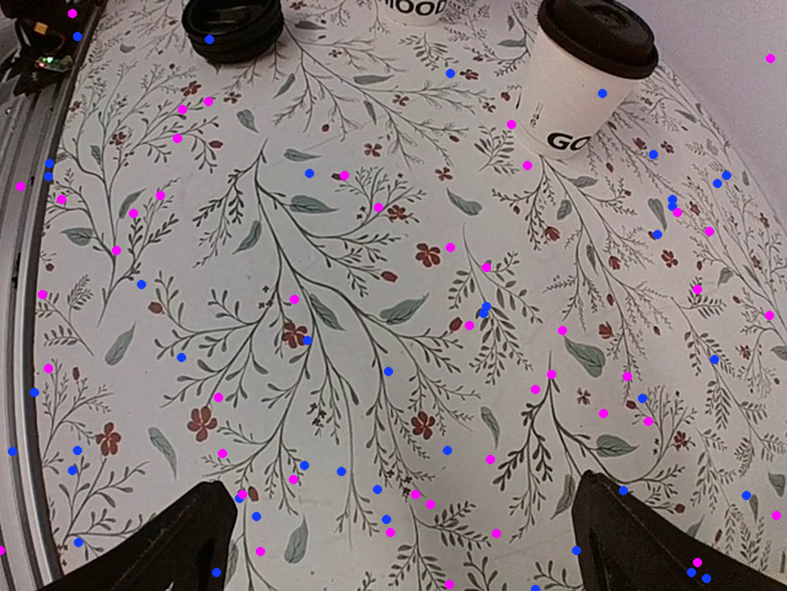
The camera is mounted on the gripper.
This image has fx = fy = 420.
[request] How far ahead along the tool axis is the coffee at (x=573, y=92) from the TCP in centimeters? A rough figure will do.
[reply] 21cm
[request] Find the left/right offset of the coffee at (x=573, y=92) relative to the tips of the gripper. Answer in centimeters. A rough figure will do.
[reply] right: 12cm
